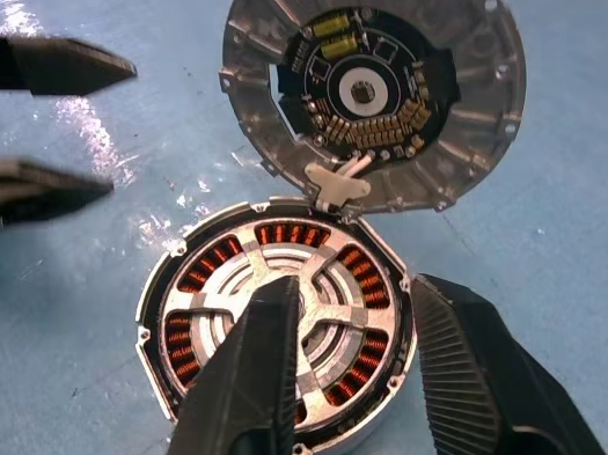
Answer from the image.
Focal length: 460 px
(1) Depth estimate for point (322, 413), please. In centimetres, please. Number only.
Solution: 13.4
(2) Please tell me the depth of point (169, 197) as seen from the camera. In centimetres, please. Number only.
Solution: 23.3
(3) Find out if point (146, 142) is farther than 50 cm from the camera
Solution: No
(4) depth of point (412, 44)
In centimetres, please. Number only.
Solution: 13.2
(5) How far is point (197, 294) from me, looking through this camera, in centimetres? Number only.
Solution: 16.2
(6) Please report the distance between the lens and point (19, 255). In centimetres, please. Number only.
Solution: 21.9
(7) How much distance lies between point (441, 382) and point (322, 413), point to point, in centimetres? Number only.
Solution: 6.3
